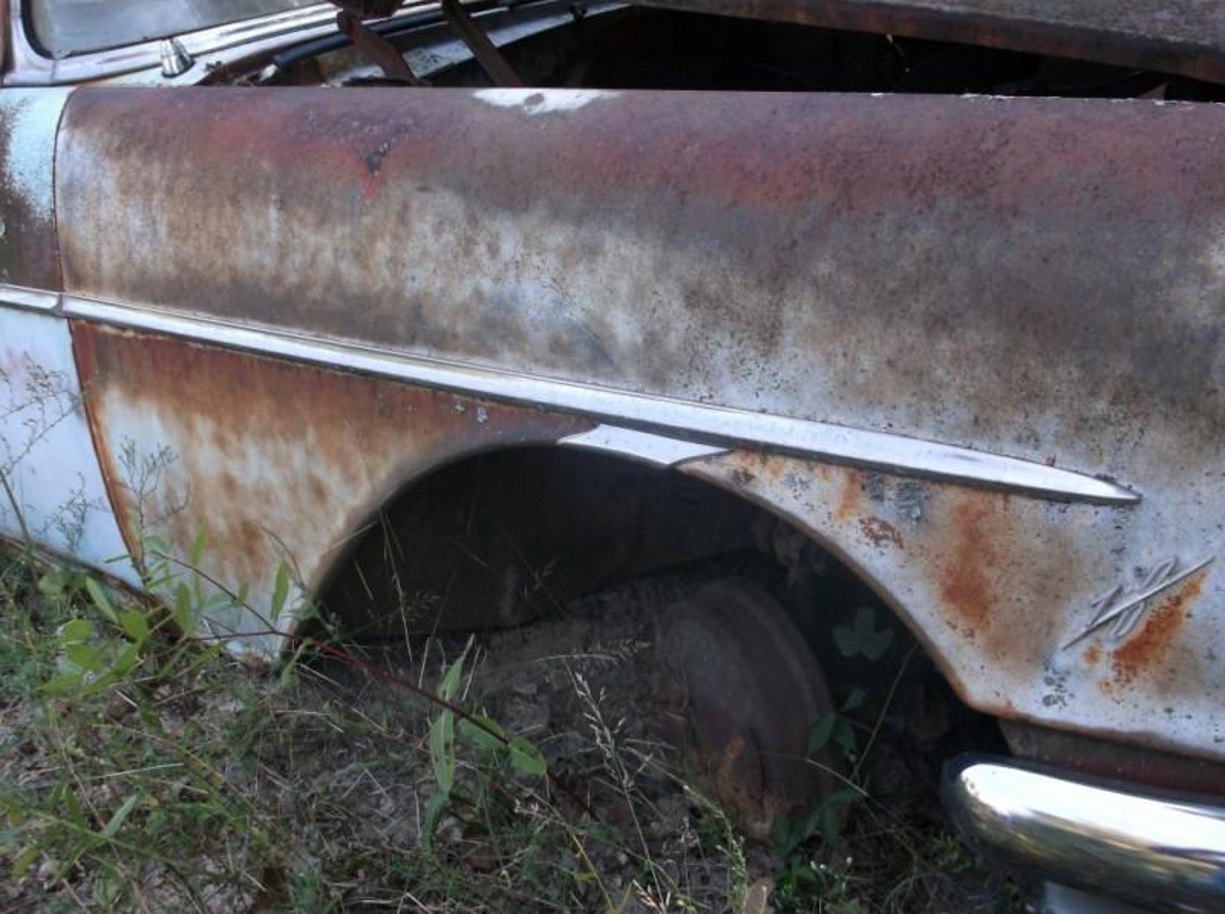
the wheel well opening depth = 241cm.
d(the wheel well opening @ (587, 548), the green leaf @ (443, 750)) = 42cm.
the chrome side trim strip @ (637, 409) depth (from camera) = 190cm.
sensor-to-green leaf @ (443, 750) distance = 208cm.
